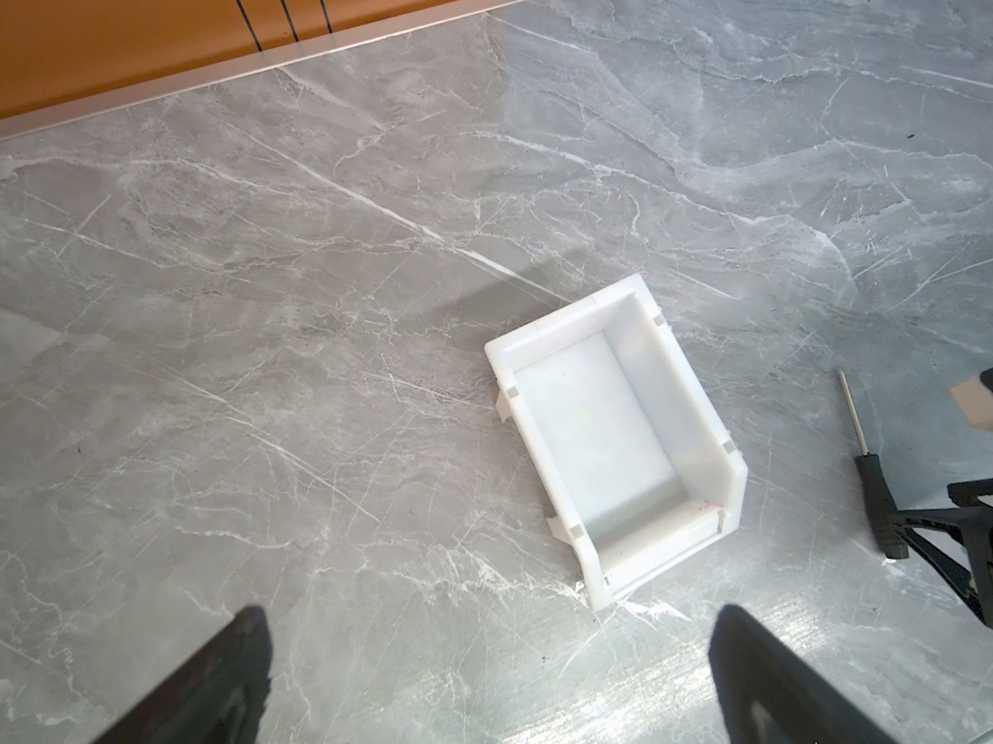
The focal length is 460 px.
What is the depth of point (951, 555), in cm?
34.0
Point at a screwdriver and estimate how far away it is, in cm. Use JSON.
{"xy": [876, 493], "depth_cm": 35.8}
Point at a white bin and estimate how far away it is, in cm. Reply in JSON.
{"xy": [593, 425], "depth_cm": 36.7}
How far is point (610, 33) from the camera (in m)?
0.470
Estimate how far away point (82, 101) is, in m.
0.420
